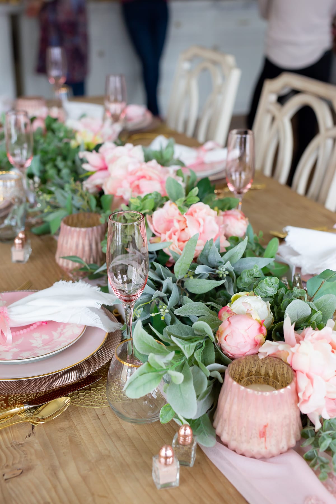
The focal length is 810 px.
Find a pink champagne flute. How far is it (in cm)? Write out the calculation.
Position in the image: (127, 262)
Opposite edges: (127, 211), (130, 362)
Apparent size = √((130 - 127)² + (362 - 211)²) = 151 px
Real size ≈ 18.6 cm
Depth = focal length · real size / apparent size = 810 · 18.6 / 151 = 99.8 cm
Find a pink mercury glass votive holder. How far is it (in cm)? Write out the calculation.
Position in the image: (258, 408)
Opposite edges: (257, 355), (259, 458)
Apparent size = √((259 - 257)² + (458 - 355)²) = 103 px
Real size ≈ 11.5 cm
Depth = focal length · real size / apparent size = 810 · 11.5 / 103 = 90.4 cm
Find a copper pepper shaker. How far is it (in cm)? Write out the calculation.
Position in the image: (165, 468)
Opposite edges: (165, 444), (166, 488)
Apparent size = √((166 - 165)² + (488 - 444)²) = 44 px
Real size ≈ 4.8 cm
Depth = focal length · real size / apparent size = 810 · 4.8 / 44 = 88.4 cm
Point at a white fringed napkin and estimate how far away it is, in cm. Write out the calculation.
Position in the image: (192, 153)
Opposite edges: (149, 145), (225, 157)
Apparent size = √((225 - 149)² + (157 - 145)²) = 77 px
Real size ≈ 17.2 cm
Depth = focal length · real size / apparent size = 810 · 17.2 / 77 = 180.9 cm
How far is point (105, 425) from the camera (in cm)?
99.2
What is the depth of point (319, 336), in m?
0.92
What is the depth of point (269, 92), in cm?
213.7
